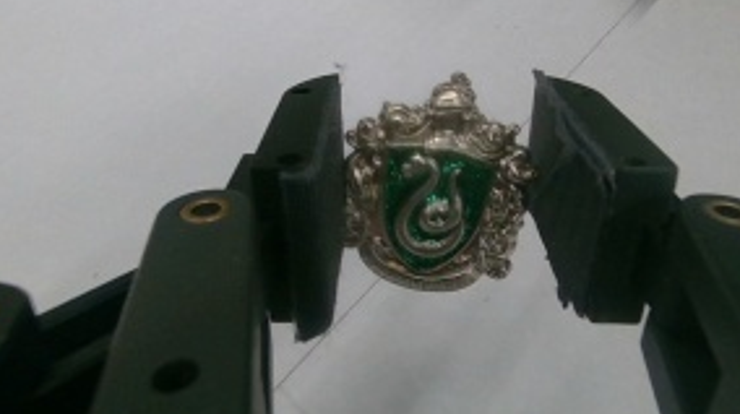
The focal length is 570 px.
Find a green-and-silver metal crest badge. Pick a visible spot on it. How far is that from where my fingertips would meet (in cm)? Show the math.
Where the fingertips would meet: pixel (423, 152), depth ~ 10.8 cm
Green-and-silver metal crest badge: pixel (439, 188), depth ~ 9.1 cm
Ahead = object depth - fingertip depth = 9.1 - 10.8 = -1.7 cm
Right of the fingertips ~ 0.2 cm
Down from the fingertips ~ 0.6 cm
Total distance = sqrt(ahead**2 + right**2 + down**2) = sqrt((-1.7)**2 + 0.2**2 + 0.6**2) = 1.8 cm
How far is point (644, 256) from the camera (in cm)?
8.1
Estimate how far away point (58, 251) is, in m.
0.17
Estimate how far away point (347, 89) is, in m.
0.20
